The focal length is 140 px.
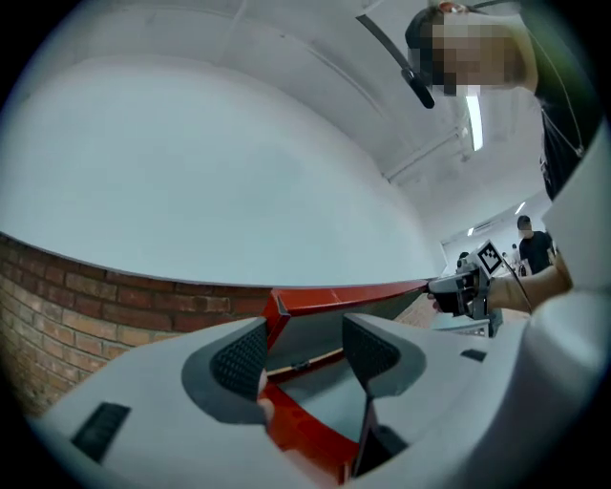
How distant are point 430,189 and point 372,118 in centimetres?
235.7

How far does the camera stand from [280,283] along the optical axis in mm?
404

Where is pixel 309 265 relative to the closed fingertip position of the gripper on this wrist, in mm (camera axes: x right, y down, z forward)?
(5, 21, 380)

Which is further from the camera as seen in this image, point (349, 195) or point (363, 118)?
point (363, 118)

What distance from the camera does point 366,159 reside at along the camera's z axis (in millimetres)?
1536

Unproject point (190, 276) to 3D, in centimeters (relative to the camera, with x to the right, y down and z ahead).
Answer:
(-26.2, 7.3, 27.2)

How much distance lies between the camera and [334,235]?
0.628m

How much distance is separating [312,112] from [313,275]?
1594mm

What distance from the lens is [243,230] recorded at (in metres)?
0.392

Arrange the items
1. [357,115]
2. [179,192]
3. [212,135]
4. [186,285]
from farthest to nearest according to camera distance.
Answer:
[357,115], [212,135], [186,285], [179,192]

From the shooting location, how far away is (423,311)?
1490 millimetres

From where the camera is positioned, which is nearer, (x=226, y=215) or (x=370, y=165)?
(x=226, y=215)

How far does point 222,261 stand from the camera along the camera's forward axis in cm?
33.2

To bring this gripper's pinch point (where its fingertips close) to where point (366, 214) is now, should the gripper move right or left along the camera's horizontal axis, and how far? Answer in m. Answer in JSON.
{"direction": "right", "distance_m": 0.397}

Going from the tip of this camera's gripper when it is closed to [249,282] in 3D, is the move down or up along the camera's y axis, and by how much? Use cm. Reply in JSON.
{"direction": "down", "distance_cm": 4.5}

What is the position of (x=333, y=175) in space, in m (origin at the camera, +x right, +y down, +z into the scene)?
(0.173, -0.434, 0.842)

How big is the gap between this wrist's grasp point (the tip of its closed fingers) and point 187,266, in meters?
0.325

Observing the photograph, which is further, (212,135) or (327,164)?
(327,164)

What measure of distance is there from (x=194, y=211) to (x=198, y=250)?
11.0 cm

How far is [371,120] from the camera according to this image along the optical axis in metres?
1.315

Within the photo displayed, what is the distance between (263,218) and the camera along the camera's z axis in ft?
1.457

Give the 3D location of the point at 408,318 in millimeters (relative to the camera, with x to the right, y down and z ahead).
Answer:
(979, 712, 1122)

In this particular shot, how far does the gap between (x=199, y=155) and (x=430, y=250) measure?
3.717 meters

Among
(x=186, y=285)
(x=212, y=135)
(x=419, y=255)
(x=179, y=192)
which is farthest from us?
(x=419, y=255)

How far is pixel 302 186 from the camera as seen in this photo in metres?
0.614

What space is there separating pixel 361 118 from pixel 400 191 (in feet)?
5.107

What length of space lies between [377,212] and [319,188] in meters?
0.642
